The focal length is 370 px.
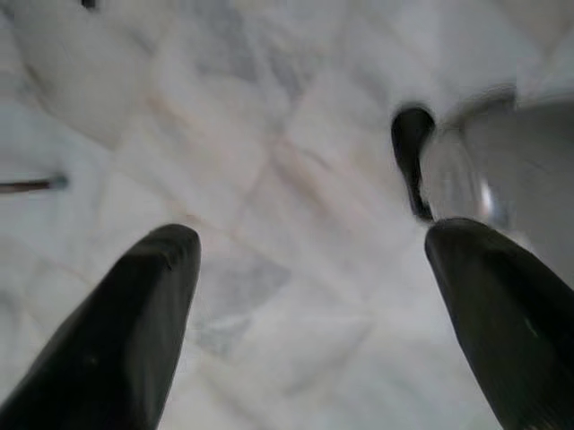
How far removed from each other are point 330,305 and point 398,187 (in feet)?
0.806

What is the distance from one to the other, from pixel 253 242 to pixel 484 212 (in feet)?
1.629

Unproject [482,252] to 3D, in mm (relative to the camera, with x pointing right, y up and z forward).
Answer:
(40, -8, 77)

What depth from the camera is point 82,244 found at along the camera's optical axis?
81.3 centimetres

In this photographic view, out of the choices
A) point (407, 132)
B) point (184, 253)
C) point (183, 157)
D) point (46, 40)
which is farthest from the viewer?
point (46, 40)

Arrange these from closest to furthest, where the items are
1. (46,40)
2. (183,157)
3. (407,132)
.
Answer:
(407,132) → (183,157) → (46,40)

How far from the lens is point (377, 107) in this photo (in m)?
0.585

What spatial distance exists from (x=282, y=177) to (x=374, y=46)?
10.13 inches

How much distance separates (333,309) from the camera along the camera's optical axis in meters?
0.674

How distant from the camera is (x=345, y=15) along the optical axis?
0.566m

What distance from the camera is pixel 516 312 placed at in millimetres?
64

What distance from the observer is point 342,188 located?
62.5 centimetres

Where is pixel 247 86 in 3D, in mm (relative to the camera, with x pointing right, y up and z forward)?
(-75, 221, 619)

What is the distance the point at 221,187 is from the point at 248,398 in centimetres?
44.6

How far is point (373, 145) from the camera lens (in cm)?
59.9

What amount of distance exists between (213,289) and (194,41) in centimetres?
45.5

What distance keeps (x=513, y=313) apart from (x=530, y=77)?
607 mm

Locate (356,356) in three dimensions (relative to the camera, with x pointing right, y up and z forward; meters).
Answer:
(0.121, -0.263, 0.684)

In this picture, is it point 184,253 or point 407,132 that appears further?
point 407,132

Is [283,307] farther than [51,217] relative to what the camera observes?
No

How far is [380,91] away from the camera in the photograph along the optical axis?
579mm

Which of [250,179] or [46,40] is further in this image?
[46,40]

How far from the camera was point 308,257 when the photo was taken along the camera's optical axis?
66.3cm
